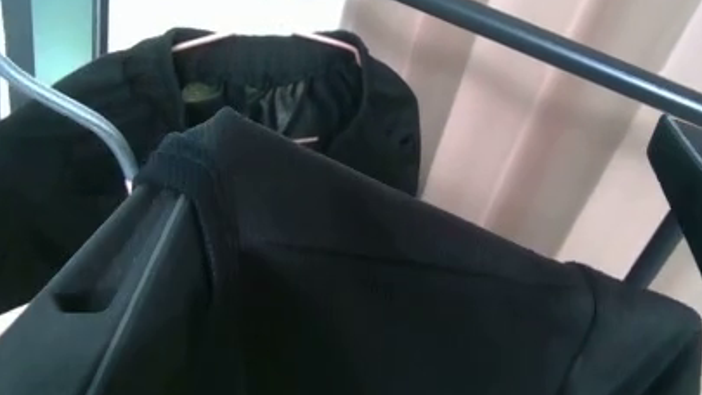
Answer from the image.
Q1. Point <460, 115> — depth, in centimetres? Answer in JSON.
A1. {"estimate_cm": 72.1}

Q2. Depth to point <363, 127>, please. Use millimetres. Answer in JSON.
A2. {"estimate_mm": 595}

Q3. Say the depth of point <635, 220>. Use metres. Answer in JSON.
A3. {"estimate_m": 0.656}

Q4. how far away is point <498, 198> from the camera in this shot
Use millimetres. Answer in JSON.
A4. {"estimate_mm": 751}

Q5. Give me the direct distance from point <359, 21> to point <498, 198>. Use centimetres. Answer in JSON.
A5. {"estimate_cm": 30.1}

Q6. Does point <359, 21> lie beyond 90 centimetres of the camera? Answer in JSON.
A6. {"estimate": false}

